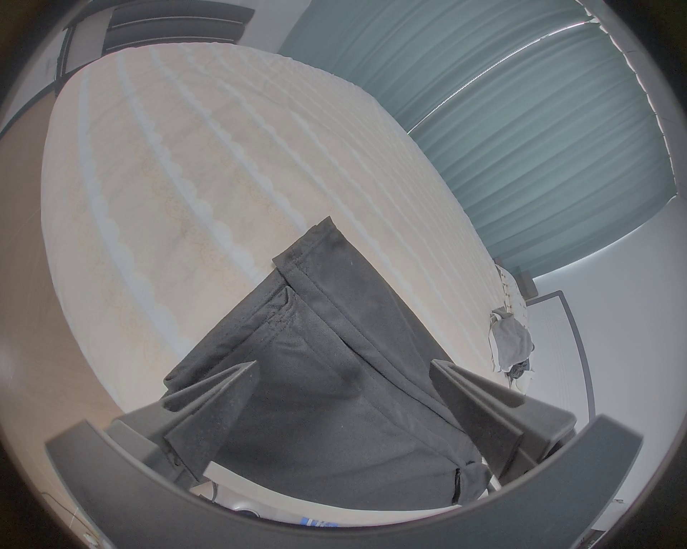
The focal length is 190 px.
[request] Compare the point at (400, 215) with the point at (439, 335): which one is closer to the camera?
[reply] The point at (439, 335).
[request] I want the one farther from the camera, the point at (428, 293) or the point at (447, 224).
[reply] The point at (447, 224).
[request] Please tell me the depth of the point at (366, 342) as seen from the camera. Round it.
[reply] Around 18 centimetres.
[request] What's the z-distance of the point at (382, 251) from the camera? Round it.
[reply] Around 27 centimetres.
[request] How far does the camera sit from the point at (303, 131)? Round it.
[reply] Around 26 centimetres.
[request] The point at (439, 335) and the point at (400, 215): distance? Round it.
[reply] Around 24 centimetres.
